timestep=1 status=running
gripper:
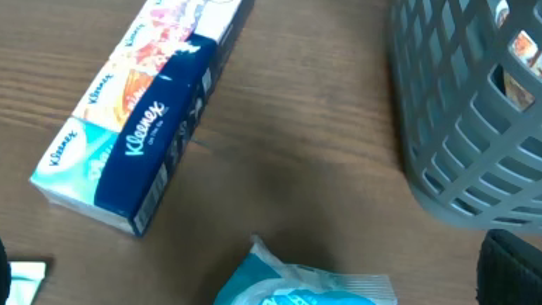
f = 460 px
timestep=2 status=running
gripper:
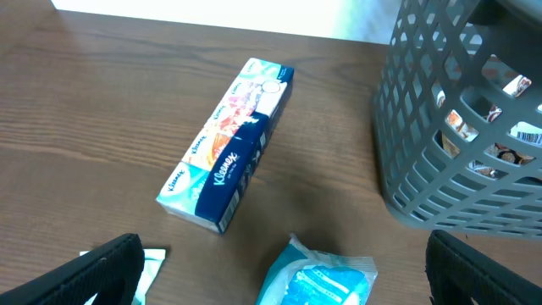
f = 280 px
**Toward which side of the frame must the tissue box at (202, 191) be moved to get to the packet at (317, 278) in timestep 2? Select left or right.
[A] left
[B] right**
[B] right

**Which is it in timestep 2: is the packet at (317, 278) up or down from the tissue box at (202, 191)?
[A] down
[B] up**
[A] down

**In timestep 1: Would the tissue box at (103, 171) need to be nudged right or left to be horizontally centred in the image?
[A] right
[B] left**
[A] right

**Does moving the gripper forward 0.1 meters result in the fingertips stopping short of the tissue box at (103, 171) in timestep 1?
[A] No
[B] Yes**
[B] Yes

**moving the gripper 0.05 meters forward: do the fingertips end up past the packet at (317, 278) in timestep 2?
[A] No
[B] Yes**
[A] No

